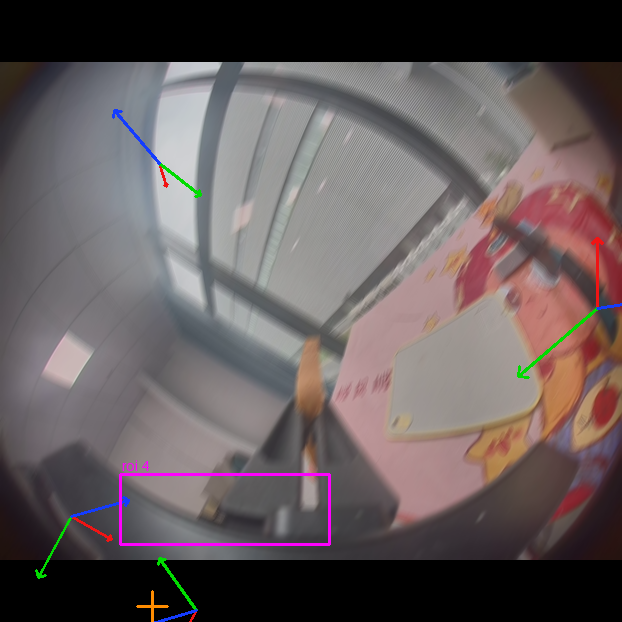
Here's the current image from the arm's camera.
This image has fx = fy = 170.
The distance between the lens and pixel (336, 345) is 156 centimetres.
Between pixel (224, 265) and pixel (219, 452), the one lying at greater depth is pixel (219, 452).
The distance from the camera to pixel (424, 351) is 28 centimetres.
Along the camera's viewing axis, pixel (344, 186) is 72 centimetres out.
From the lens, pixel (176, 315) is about 202 centimetres away.
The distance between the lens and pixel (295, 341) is 189 centimetres.
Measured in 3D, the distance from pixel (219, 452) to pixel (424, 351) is 404 centimetres.
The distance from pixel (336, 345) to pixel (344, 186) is 126 centimetres.
